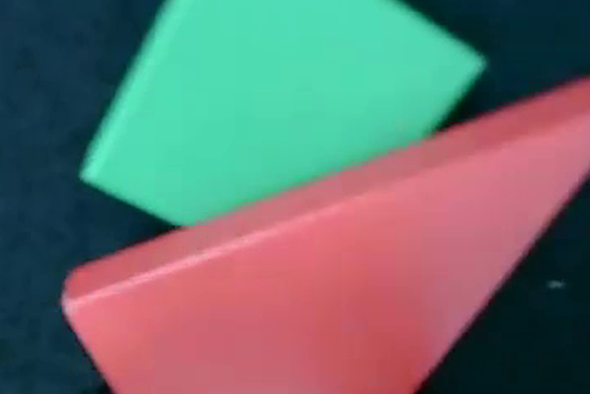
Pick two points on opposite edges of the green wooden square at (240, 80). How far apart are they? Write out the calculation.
Actual size ≈ 3.2 cm
Edges: (150, 33), (377, 153)
Apparent size = sqrt((377 - 150)^2 + (153 - 33)^2) = 257 px
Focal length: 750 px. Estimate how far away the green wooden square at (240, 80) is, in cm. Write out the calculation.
Distance = focal length * actual size / apparent size = 750 * 3.2 / 257 = 9.3 cm
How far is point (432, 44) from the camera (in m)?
0.090
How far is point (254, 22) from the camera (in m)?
0.088
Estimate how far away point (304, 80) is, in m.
0.092
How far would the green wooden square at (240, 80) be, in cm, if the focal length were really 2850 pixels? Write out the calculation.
Distance = focal length * actual size / apparent size = 2850 * 3.2 / 257 = 35.5 cm
